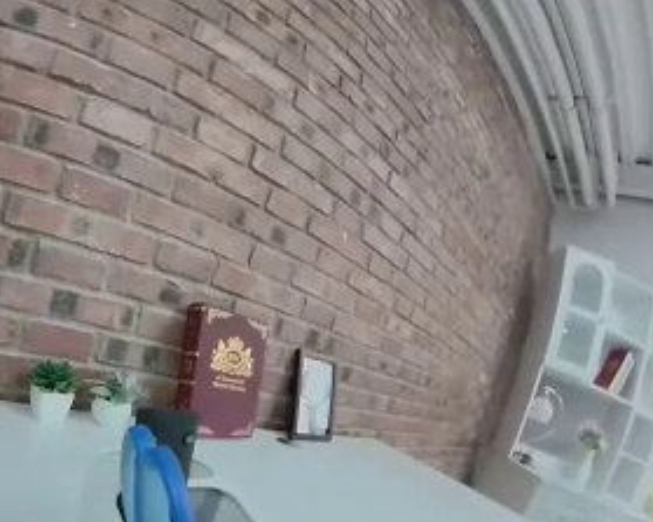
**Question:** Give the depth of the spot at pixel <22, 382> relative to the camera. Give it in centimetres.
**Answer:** around 36.5cm

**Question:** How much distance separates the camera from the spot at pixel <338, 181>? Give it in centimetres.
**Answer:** around 90.4cm

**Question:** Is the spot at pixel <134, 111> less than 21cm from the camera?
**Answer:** no

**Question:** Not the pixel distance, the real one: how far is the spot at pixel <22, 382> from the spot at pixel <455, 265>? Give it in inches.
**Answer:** around 56.9in

